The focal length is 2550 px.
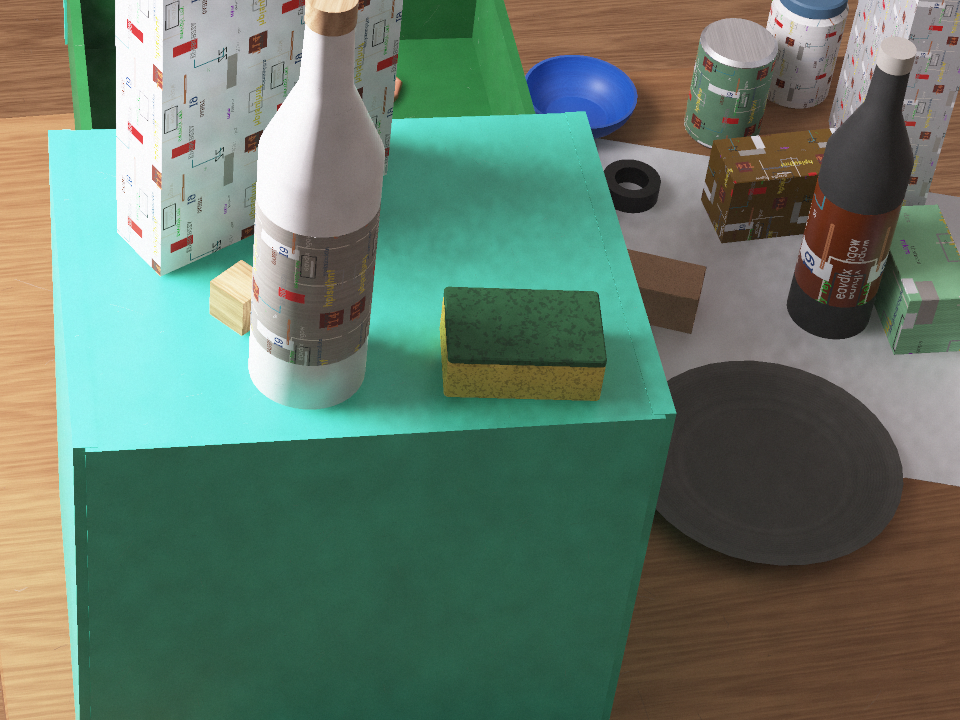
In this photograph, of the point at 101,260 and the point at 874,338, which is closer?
the point at 101,260

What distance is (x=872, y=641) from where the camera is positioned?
6.698 feet

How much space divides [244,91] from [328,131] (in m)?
0.172

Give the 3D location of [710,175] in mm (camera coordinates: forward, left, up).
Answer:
(2364, -214, 171)

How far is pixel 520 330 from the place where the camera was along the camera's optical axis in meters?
1.649

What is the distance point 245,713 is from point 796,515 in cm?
54.5

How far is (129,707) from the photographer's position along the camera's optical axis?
1784 mm

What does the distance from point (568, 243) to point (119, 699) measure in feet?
1.459

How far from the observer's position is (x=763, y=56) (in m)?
2.383

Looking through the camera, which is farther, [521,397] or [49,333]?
[49,333]

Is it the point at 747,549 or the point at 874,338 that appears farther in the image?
the point at 874,338

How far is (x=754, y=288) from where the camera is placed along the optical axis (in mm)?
2320

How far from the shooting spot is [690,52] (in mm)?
3734

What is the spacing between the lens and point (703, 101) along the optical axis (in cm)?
241.8

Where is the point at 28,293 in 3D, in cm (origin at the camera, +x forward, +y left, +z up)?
(222.6, 39.4, 5.8)

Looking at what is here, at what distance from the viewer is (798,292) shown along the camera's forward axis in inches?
89.49

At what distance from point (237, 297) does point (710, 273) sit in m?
0.766

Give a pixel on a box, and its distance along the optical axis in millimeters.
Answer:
(921,285), 2243 millimeters

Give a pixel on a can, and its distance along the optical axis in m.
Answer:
(730, 81), 2.387 m
